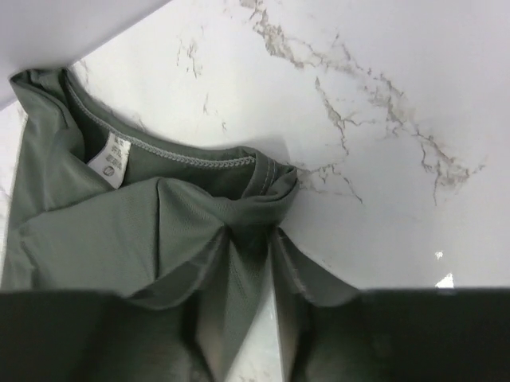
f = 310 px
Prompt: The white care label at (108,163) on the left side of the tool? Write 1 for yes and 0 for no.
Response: 1

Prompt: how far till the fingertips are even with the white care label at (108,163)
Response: about 6.5 cm

